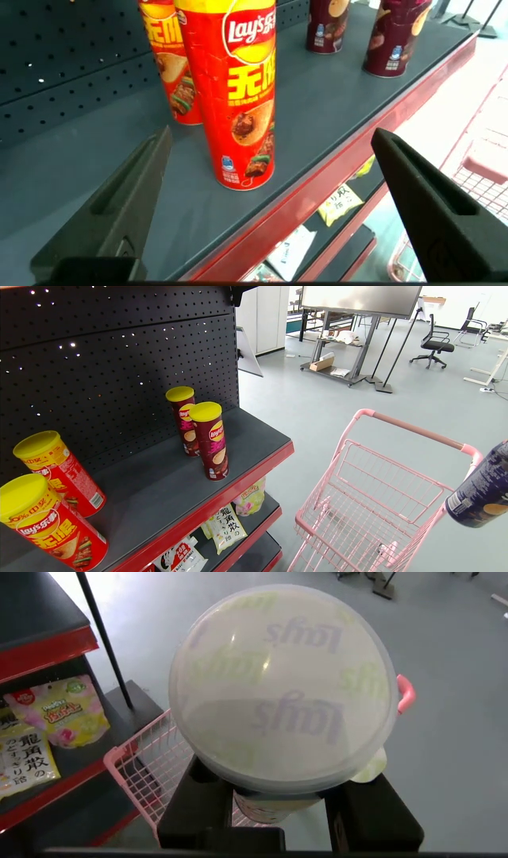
the point at (396, 638) further from lens than the point at (113, 835)
yes
At what distance from the camera does the point at (404, 594) appear? Measure in meters. Digits only.
2.71
From the camera, how far is the point at (422, 591)? Measure in meters. Digits only.
2.81
Camera-to-point at (450, 639) range? Measure in meters. Digits only.
2.38
Which is farther from the spot the photo was taken from, the point at (486, 823) or the point at (113, 821)?
point at (486, 823)
Distance between the point at (113, 835) and the point at (396, 638) please
Measure in meters. Digits only.
2.45
Judging from the image, how far is the point at (404, 594) from the point at (450, 639)? Measure in meters. Digits only.
0.70
